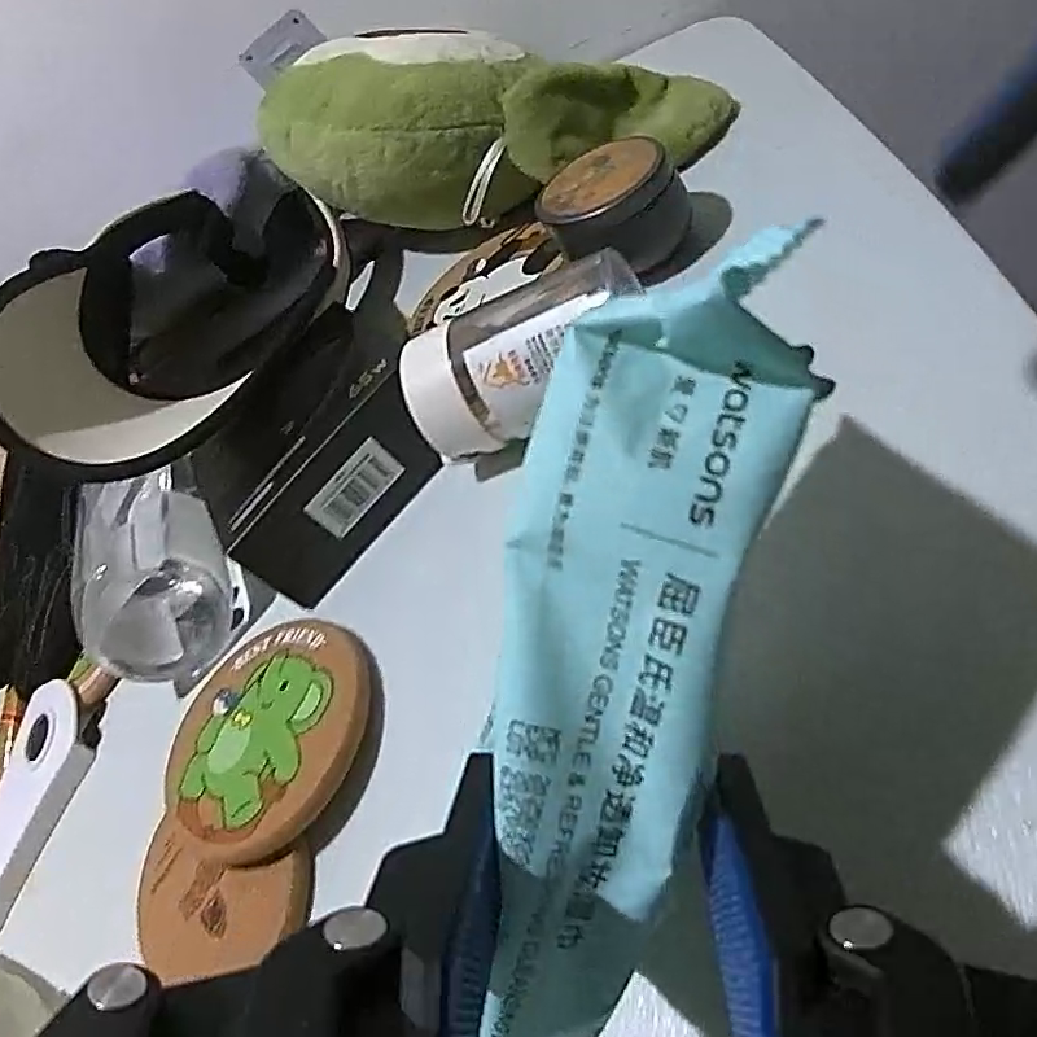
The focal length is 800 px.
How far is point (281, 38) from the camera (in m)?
0.392
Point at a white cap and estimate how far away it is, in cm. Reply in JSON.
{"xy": [440, 396], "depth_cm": 24.2}
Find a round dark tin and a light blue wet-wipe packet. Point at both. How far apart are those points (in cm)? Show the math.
Round dark tin: pixel (611, 196), depth ~ 24.8 cm
Light blue wet-wipe packet: pixel (644, 599), depth ~ 8.9 cm
Difference across the image ~ 13.1 cm
Depth difference = 24.8 - 8.9 = 15.9 cm
Total distance = sqrt(difference across the image**2 + depth difference**2) = sqrt(13.1**2 + 15.9**2) = 20.6 cm
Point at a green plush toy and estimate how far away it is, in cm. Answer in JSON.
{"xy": [466, 123], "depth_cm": 29.9}
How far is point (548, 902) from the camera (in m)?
0.095
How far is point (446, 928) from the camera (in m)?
0.078
